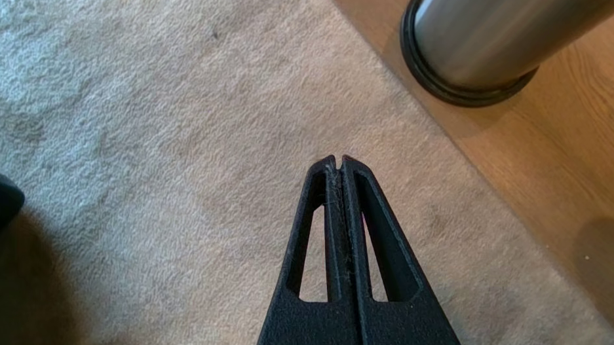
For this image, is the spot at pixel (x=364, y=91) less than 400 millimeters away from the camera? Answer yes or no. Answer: No
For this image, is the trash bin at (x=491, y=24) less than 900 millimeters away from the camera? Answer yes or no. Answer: Yes
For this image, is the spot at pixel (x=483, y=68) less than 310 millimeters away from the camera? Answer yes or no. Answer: No
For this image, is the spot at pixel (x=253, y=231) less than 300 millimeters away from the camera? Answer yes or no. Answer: No
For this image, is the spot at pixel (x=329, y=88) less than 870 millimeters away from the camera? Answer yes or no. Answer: Yes
